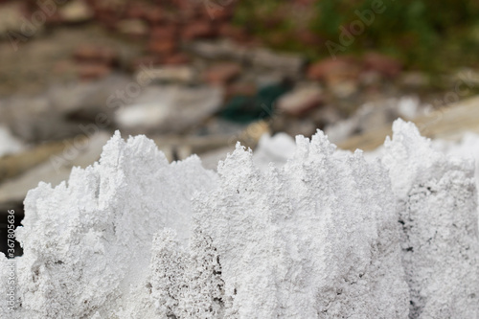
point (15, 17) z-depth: 8.1 feet
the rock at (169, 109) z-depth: 6.5 feet
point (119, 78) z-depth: 7.2 feet
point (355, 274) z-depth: 3.3 feet
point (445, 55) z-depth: 7.2 feet
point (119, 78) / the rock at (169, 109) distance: 0.8 feet
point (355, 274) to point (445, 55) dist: 4.2 feet
